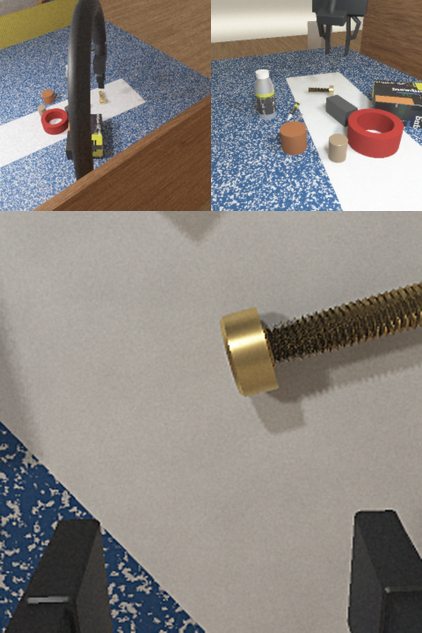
**What's the as-the-crow-flies distance from point (19, 303) to the bolt located at (327, 330), in metres? A rough figure will do. Reply in plain English.**
A string stretched from point (19, 303) to the bolt located at (327, 330) would measure 0.11 meters.

**How much distance separates the camera from point (2, 382), in metres? A rough figure will do. Reply in plain English.**
The estimated depth of point (2, 382) from the camera is 0.23 meters.

**How far into the scene is point (19, 303), counting from the camera, in metres? A rough figure will do. Reply in plain English.**
The estimated depth of point (19, 303) from the camera is 0.22 meters.

**Answer this for the image: the bolt located at (327, 330) closer to the camera than point (281, 625)? True or false?**
True.

